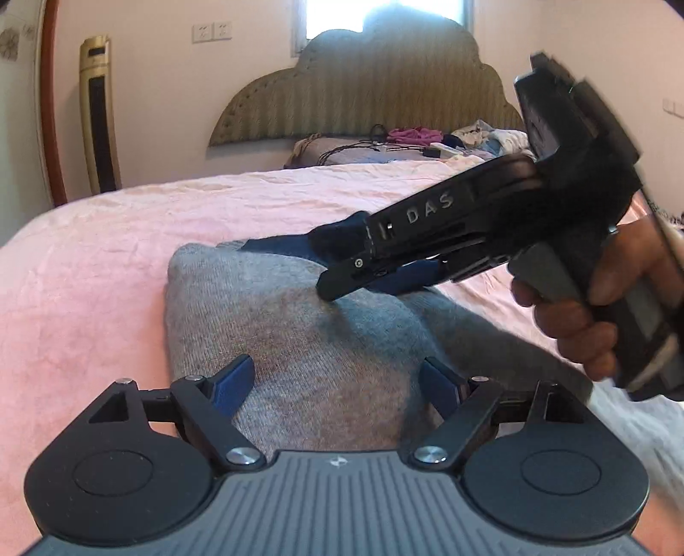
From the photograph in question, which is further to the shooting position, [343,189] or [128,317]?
[343,189]

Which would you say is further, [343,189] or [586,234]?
[343,189]

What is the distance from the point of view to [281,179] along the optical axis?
1.831 ft

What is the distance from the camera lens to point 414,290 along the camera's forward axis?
207mm

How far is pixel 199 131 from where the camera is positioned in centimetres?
108.8

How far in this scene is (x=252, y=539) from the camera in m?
0.04

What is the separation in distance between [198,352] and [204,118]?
4.064ft

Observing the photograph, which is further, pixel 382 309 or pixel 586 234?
pixel 382 309

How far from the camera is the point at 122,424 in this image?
0.204 feet

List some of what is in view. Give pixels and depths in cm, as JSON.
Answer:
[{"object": "grey knitted garment", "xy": [299, 342], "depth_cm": 15.5}, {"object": "creased pink sheet", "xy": [94, 265], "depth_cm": 28.0}]

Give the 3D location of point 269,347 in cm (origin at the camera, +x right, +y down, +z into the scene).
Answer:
(-3.2, 2.9, 15.0)

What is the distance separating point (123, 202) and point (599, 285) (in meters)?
0.61

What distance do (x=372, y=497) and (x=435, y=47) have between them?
1758mm

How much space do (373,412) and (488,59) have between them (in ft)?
6.56

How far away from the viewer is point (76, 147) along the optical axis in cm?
87.5

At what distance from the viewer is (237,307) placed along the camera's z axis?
17.0 cm

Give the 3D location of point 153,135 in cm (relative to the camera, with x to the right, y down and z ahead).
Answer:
(-71.3, -58.8, 101.1)

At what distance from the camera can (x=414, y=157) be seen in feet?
3.36
